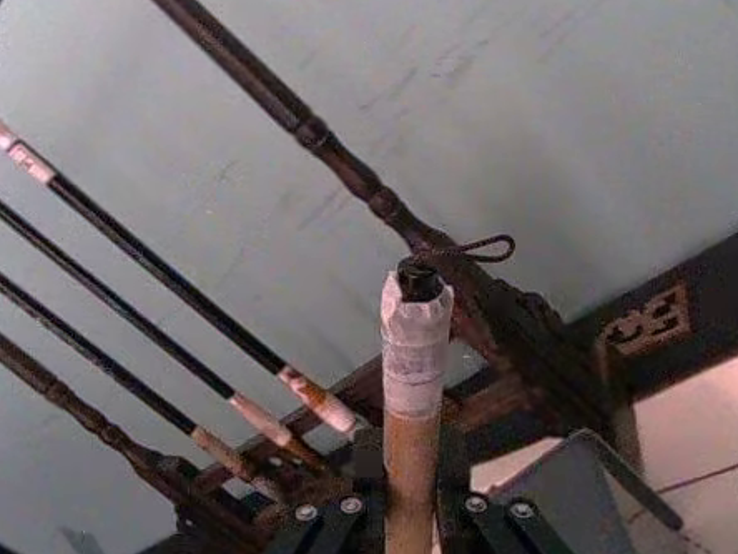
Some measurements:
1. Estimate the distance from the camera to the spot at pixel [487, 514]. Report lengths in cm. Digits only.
14.9
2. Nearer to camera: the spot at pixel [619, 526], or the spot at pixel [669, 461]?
spot at pixel [619, 526]
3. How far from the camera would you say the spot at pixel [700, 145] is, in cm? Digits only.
33.2
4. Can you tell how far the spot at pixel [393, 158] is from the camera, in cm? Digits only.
38.4
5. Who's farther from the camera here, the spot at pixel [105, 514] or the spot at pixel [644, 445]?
spot at pixel [105, 514]
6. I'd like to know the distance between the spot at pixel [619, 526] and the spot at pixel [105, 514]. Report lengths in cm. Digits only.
71.4
